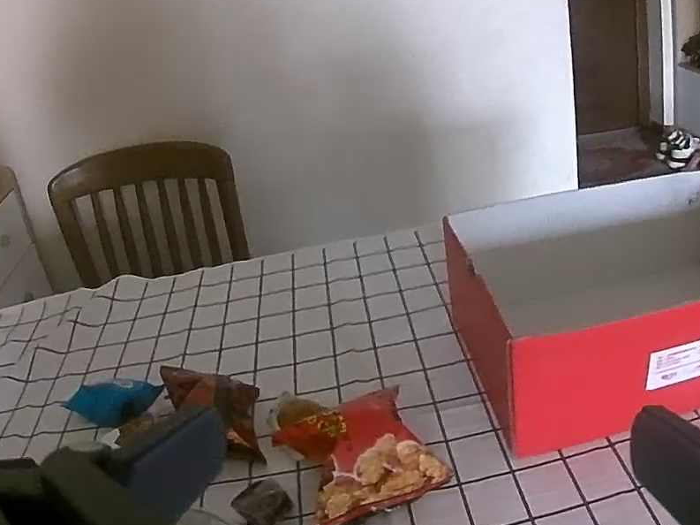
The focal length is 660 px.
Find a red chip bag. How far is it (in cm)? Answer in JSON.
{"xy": [379, 466], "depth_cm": 41.0}
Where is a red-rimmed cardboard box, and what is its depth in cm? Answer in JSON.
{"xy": [692, 254], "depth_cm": 64.4}
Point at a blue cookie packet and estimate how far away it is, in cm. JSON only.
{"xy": [114, 402], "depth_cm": 50.9}
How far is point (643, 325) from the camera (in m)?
0.41
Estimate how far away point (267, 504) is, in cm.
41.1
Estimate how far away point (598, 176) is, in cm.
280.7
